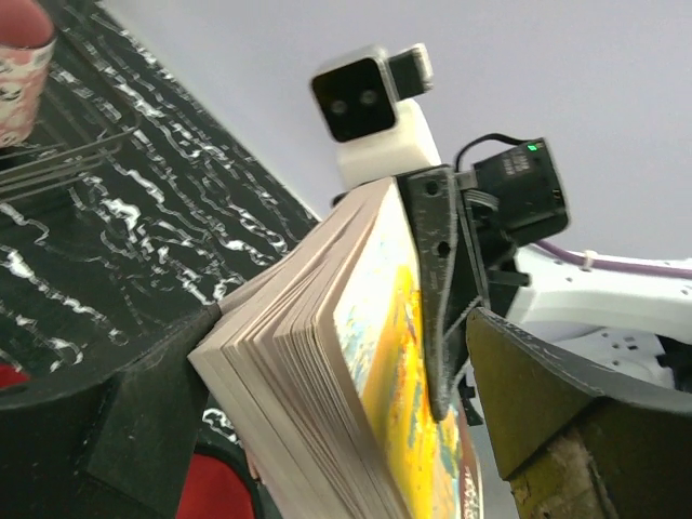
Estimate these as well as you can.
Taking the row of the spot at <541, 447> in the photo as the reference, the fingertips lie above it.
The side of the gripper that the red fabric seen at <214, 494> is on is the left.
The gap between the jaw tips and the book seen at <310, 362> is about 45 millimetres.
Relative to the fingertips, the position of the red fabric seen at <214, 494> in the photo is lower.
